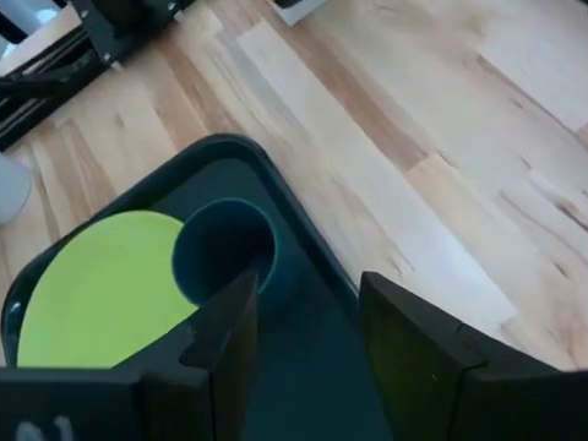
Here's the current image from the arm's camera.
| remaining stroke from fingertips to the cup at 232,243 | 218 mm. |
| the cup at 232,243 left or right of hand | Left. |
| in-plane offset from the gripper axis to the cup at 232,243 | Left 44 mm; down 80 mm. |
